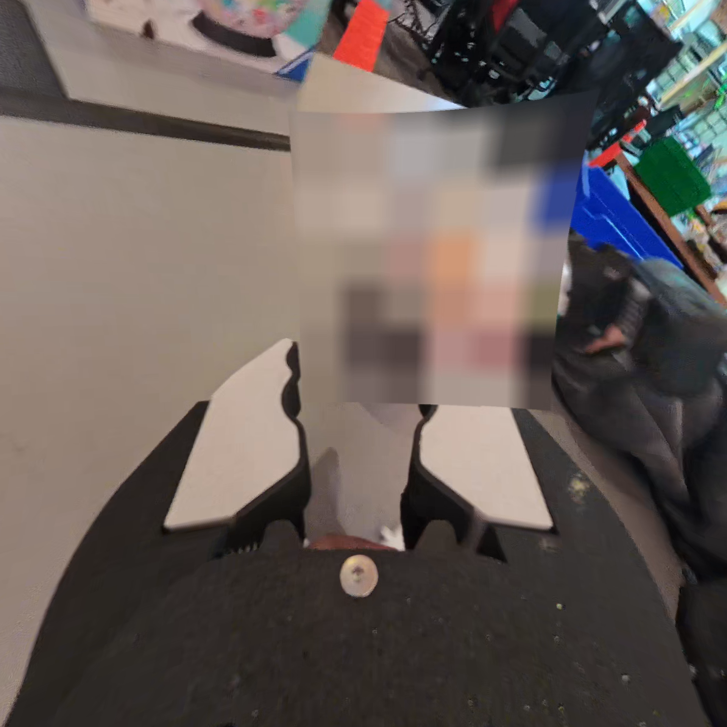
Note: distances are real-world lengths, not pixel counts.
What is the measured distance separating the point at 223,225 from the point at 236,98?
0.156m

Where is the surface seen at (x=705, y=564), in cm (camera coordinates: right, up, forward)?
(39.4, -23.2, 35.1)

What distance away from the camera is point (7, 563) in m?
0.113

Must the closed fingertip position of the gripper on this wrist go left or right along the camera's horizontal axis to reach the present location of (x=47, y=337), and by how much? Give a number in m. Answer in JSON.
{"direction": "left", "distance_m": 0.149}

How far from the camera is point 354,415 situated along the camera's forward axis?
0.213 meters

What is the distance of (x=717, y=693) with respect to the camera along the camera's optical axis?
0.869ft

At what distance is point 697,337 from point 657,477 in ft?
1.022

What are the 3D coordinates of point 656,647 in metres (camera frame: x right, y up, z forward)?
(0.043, -0.042, 0.045)

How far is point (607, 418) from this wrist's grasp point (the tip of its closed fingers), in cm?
32.7

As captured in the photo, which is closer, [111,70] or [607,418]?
[111,70]

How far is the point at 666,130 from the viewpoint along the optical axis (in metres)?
4.533

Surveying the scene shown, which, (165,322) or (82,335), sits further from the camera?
(165,322)

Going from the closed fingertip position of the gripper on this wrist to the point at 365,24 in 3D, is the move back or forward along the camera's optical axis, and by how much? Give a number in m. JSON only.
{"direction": "forward", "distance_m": 1.232}

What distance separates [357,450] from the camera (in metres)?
0.204

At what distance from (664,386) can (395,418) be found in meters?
0.150

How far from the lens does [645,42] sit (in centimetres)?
138.7

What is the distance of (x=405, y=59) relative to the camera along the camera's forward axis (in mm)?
2458

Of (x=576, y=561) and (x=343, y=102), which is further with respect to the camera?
(x=343, y=102)

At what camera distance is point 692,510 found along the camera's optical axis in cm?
35.3

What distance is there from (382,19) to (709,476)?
77.82 inches

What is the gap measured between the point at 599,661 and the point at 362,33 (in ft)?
6.770

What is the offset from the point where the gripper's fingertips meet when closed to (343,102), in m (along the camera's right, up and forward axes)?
(-0.023, 0.310, 0.230)

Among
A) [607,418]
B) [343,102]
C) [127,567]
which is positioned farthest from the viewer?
[343,102]

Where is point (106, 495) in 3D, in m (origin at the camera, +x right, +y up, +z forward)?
(-0.113, -0.058, 0.134)

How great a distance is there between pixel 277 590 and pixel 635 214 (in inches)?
28.85

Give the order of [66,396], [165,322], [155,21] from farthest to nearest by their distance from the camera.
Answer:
[155,21], [165,322], [66,396]

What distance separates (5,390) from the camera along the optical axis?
13.1 centimetres
